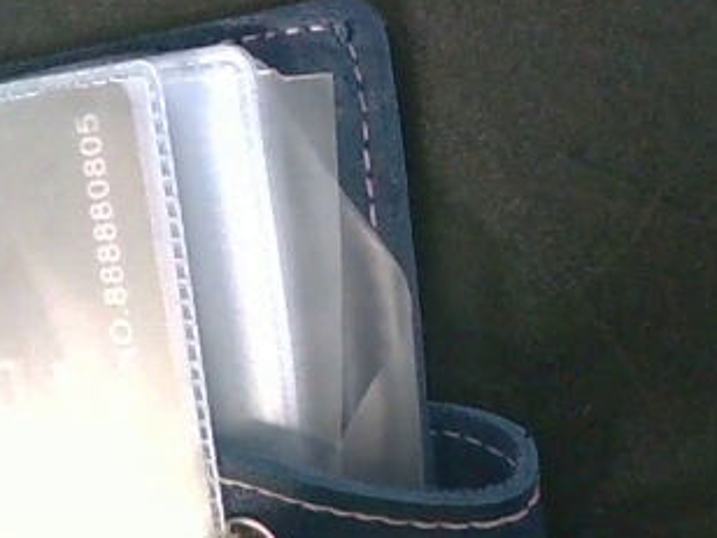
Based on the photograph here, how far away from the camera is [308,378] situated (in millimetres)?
92

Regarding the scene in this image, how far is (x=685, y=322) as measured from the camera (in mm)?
90

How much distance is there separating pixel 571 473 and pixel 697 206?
3.0 cm

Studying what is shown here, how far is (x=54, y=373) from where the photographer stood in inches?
3.77

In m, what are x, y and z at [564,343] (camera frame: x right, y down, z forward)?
(0.021, 0.008, 0.094)

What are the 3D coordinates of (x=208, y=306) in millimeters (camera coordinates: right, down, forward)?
(-15, 4, 92)

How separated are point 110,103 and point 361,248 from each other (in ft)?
0.095

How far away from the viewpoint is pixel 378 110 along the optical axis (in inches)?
3.70

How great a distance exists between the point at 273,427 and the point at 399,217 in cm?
2.5

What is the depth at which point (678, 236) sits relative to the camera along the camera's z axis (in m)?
0.090

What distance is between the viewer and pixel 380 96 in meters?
0.094

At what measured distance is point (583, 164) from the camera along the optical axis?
92mm

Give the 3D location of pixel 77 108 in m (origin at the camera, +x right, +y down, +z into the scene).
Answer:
(-0.028, -0.016, 0.093)

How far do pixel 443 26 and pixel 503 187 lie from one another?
0.70 inches

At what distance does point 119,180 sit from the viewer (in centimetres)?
9.2

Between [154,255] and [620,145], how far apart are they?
0.156 feet

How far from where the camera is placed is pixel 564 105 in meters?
0.092
